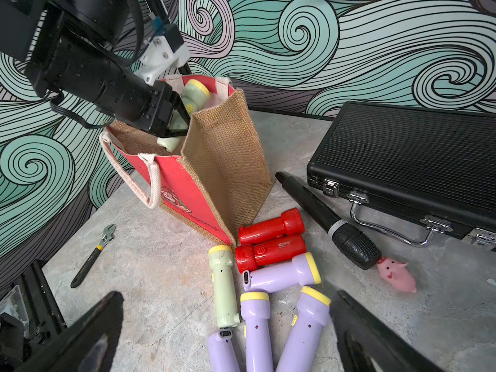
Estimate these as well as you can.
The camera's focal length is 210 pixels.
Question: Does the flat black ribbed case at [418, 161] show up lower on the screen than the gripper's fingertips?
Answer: no

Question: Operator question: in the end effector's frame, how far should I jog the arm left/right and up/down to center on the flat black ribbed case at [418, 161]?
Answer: 31.6 centimeters right and 3.3 centimeters down

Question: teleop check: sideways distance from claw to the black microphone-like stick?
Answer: 17.5 centimeters right

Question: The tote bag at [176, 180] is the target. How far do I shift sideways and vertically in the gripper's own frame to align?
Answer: 6.9 centimeters left and 4.5 centimeters down

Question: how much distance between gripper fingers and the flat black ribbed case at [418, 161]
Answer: 40.9 centimeters

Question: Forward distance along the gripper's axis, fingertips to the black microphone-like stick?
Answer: 25.1 centimeters

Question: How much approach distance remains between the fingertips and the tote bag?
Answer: 21.5 centimeters

